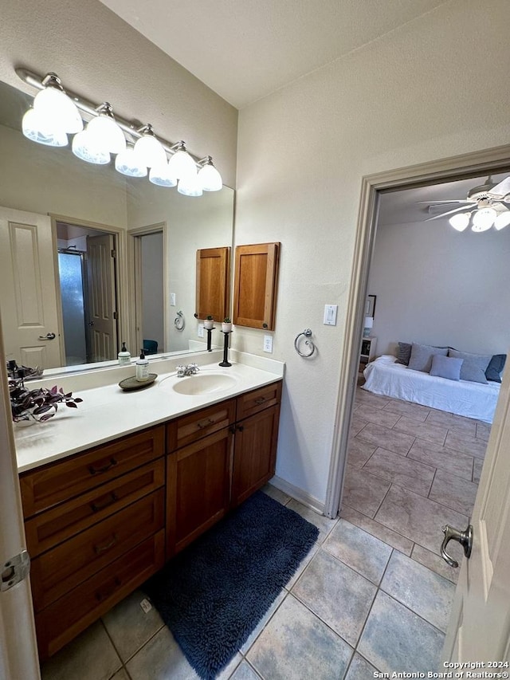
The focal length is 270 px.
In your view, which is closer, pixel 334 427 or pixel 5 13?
pixel 5 13

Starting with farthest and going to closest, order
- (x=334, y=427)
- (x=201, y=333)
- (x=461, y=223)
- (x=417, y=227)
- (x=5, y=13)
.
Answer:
(x=417, y=227), (x=461, y=223), (x=201, y=333), (x=334, y=427), (x=5, y=13)

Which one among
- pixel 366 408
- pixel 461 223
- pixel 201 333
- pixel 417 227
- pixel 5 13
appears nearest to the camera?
pixel 5 13

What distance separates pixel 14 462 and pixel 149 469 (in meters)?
0.78

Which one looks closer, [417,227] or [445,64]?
[445,64]

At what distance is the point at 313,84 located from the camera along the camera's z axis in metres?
1.53

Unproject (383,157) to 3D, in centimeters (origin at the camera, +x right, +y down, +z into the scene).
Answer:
(65, -92, 137)

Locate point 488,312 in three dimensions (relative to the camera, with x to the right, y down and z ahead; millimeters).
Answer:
(3283, -393, 3816)

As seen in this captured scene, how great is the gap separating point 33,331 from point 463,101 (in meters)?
2.14

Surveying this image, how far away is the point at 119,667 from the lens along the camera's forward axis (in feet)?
3.36

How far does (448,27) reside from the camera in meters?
1.14

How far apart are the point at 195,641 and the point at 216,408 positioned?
92cm

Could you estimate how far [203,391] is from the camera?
183 centimetres

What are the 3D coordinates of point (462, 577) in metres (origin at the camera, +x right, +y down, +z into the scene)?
(0.55, 0.63, 0.72)

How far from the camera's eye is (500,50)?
1.05m

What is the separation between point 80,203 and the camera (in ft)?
4.45

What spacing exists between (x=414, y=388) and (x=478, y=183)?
251 centimetres

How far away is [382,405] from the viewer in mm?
3648

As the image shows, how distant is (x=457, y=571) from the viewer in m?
1.45

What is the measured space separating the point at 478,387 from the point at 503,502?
3.71m

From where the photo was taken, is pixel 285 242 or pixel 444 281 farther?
pixel 444 281

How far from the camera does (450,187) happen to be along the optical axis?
3029 mm

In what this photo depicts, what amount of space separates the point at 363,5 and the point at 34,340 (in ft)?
6.86
